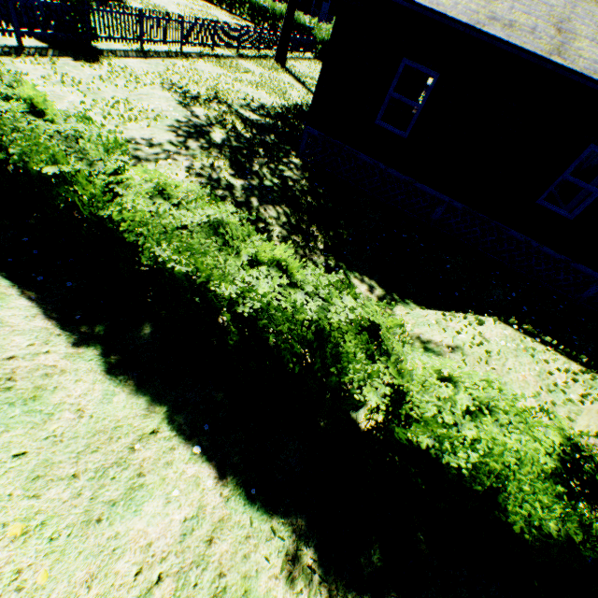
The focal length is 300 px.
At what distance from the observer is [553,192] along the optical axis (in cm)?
1426

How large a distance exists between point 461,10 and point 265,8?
32552 mm

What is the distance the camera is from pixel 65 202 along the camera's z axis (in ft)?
13.1

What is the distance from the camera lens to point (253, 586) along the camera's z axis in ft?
9.34

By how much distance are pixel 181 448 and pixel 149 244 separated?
7.83 ft

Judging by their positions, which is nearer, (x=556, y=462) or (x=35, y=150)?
(x=556, y=462)

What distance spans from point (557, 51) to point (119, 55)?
14.5 metres

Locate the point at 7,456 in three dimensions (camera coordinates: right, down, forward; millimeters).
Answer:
(-2531, 1369, 2600)

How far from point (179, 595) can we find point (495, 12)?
1086 centimetres

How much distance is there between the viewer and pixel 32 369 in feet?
10.5

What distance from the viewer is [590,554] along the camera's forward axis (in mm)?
2539

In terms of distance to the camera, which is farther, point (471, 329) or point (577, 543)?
point (471, 329)

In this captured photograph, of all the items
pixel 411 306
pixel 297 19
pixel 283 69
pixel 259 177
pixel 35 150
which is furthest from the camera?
pixel 297 19

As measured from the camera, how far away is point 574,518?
8.59ft

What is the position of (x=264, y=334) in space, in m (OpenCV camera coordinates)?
(-0.36, 0.38, 3.15)

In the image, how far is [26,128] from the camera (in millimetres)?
4066

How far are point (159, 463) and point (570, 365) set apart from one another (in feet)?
25.3

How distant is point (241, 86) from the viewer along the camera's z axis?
1404 cm

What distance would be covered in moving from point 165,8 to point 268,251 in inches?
1120

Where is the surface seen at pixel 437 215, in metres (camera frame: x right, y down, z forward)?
(4.41, -2.66, 9.51)

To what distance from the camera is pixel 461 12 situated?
6.20m

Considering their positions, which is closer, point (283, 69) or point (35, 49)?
point (35, 49)

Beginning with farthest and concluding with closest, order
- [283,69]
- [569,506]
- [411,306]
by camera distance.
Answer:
[283,69] > [411,306] > [569,506]
